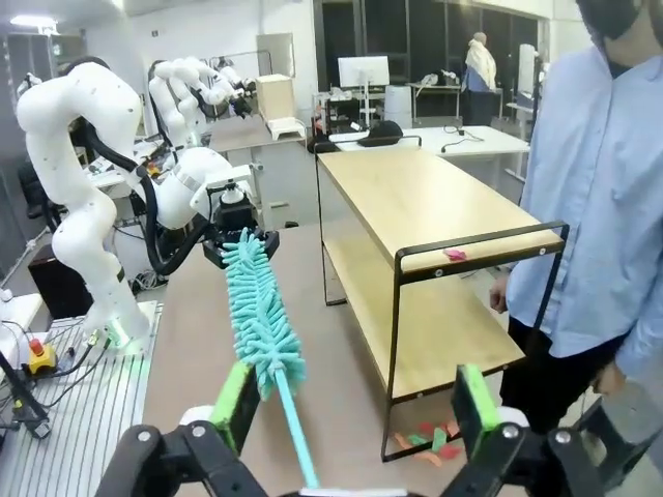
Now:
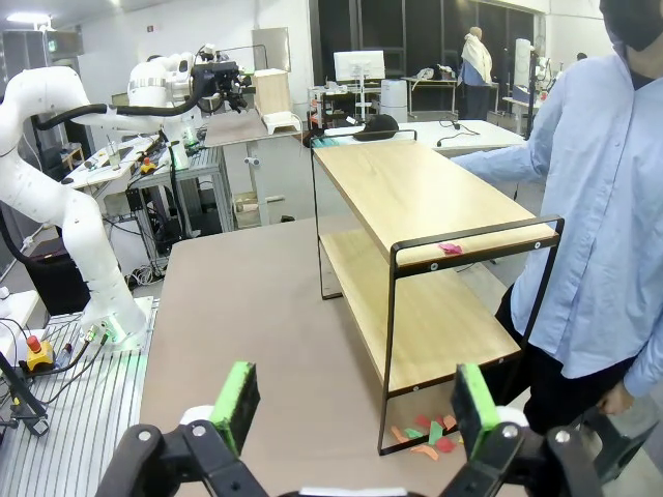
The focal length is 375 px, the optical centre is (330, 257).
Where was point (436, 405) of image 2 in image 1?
[440, 412]
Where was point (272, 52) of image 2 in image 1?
[277, 57]
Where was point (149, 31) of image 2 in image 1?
[154, 36]
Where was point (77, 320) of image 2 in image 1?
[79, 324]
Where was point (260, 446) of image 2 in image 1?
[263, 453]
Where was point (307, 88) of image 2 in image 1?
[311, 94]
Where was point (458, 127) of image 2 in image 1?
[462, 133]
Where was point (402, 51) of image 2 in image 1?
[406, 57]
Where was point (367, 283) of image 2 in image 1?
[371, 289]
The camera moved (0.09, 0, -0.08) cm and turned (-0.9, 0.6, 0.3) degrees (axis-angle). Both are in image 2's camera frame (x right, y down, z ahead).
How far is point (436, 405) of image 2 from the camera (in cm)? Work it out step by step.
In image 1: (440, 412)
Lens distortion: too large to triangulate
Estimated depth ~ 57.6 cm
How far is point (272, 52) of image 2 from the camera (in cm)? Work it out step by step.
In image 1: (277, 57)
Lens distortion: too large to triangulate
Estimated depth ~ 524.3 cm
